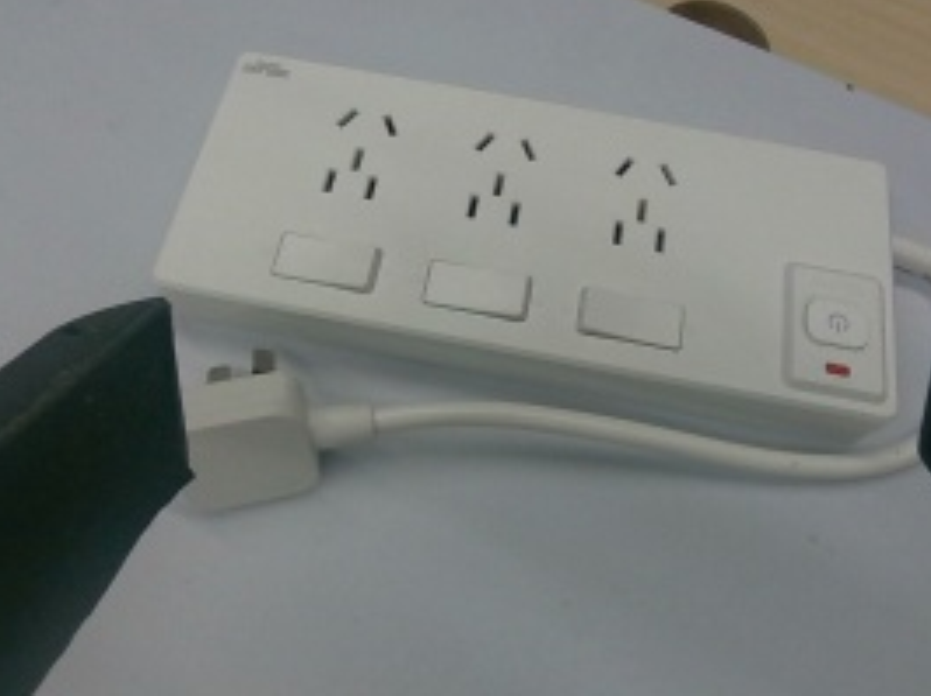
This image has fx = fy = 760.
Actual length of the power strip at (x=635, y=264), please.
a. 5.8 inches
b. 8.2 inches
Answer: b.
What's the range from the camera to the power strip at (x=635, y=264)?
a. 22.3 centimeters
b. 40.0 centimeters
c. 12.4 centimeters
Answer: a.
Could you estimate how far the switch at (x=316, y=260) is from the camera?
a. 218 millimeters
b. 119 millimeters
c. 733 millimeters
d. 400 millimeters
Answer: a.
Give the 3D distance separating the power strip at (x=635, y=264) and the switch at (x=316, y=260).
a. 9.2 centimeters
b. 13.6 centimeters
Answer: a.
